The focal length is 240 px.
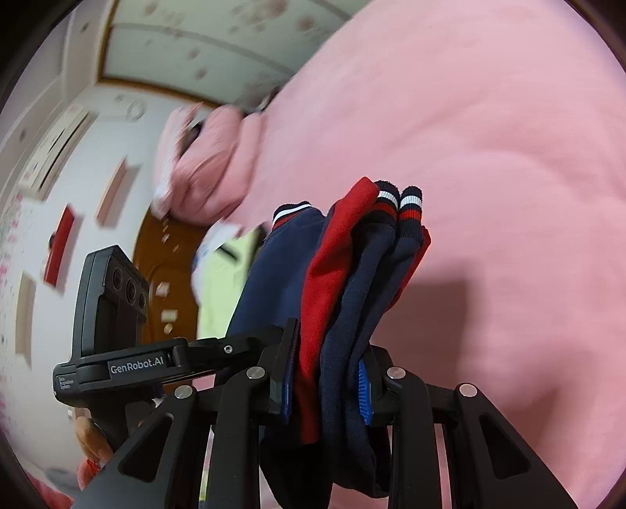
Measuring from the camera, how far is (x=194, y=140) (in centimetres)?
129.7

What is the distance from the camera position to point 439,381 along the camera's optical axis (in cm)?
27.3

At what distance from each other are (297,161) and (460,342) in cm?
75.1

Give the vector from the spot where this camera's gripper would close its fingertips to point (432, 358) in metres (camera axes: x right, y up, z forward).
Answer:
(0.163, -0.092, 0.163)

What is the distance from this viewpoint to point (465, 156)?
0.976 feet

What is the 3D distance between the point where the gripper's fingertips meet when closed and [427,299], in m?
0.252

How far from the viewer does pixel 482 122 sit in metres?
0.267

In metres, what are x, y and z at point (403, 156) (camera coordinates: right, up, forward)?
(0.168, 0.215, 0.406)

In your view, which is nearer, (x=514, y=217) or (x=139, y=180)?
(x=514, y=217)

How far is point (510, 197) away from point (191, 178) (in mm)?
1489

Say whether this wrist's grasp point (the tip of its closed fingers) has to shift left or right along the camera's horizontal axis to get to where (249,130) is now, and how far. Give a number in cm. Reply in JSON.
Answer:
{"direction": "left", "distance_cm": 43.4}

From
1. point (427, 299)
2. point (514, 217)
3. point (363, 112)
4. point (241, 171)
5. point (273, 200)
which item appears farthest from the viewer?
point (241, 171)

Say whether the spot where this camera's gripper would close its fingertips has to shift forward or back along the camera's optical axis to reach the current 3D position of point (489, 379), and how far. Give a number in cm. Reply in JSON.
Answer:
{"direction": "forward", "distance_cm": 8.8}

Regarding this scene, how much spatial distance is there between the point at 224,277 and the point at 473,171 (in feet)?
2.220

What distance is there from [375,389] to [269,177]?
1.029m

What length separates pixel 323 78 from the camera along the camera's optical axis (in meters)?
0.794

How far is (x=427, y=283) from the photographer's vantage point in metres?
0.328

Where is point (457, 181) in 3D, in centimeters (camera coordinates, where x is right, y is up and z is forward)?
(22.0, 13.4, 30.9)

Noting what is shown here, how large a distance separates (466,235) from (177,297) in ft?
5.383

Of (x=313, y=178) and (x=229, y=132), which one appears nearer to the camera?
(x=313, y=178)

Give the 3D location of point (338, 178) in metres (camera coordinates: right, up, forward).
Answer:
(0.054, 0.221, 0.566)

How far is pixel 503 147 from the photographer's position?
0.789 feet

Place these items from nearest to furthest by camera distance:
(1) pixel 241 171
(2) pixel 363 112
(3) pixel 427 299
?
(3) pixel 427 299 < (2) pixel 363 112 < (1) pixel 241 171

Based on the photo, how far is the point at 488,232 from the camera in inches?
10.25

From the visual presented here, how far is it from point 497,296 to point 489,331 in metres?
0.045

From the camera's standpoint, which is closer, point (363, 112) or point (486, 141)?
point (486, 141)

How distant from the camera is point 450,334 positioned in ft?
0.918
